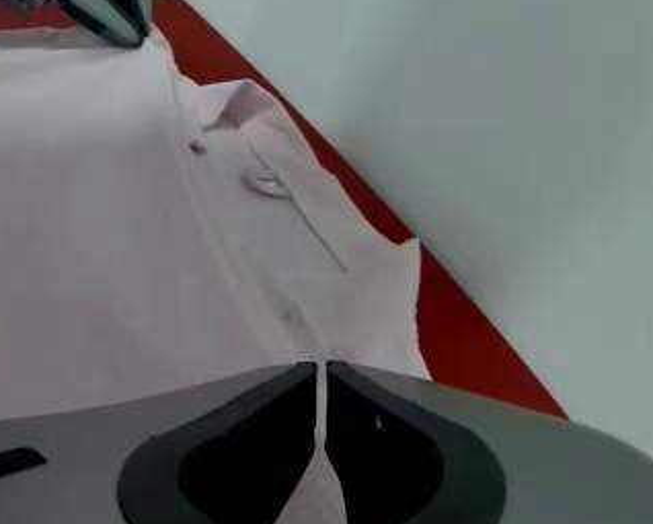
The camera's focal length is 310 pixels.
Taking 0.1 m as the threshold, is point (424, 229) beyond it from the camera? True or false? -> true
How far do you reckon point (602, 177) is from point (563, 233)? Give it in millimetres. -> My estimate is 41 mm.
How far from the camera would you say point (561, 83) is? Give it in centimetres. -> Looks like 13.6 cm.
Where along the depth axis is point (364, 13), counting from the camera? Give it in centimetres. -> It's about 21.8 cm away.
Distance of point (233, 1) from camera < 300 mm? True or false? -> false
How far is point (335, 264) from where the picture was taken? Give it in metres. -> About 0.191 m.
